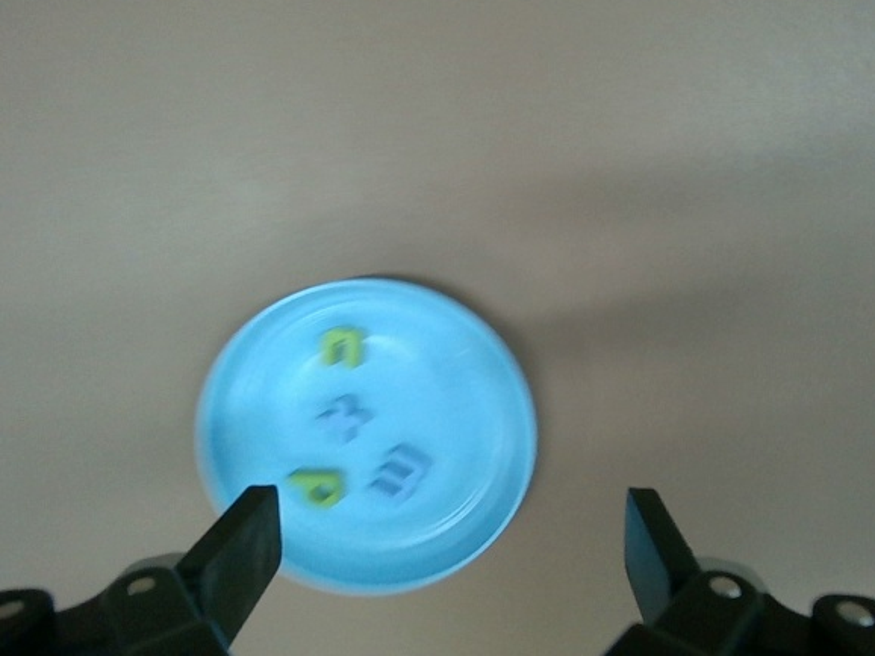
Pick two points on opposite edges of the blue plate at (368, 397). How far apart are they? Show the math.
Physical span ≈ 20.1 cm
Edges: (253, 319), (486, 546)
Span in pixels = √((486 − 253)² + (546 − 319)²) = 325 px
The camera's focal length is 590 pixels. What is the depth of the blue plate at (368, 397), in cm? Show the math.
Distance from the camera = focal length × physical span / span in pixels = 590 × 20.1 / 325 = 36.5 cm
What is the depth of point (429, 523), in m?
0.381
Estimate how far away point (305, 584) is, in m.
0.394
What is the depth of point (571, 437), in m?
0.381
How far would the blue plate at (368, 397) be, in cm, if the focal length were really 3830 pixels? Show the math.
Distance from the camera = focal length × physical span / span in pixels = 3830 × 20.1 / 325 = 236.9 cm
